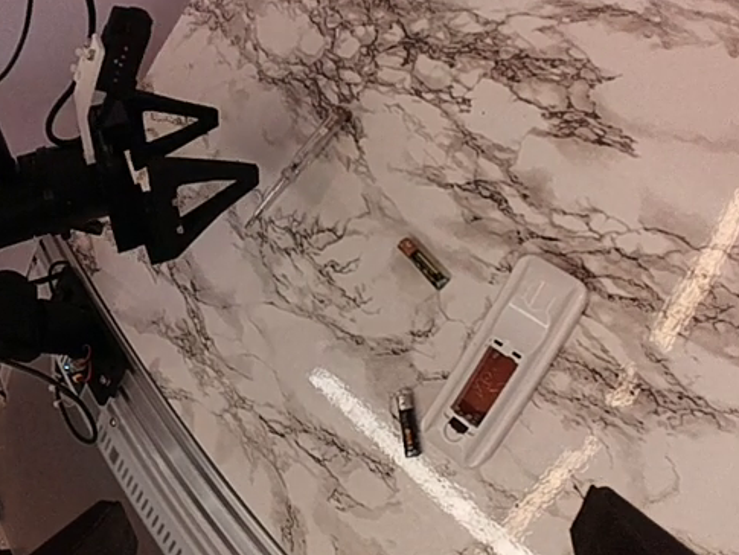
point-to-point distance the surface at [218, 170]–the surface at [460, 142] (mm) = 166
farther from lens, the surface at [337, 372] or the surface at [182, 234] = surface at [337, 372]
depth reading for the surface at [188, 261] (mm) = 481
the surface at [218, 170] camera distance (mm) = 309
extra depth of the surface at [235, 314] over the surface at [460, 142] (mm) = 82
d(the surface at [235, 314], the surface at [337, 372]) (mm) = 115
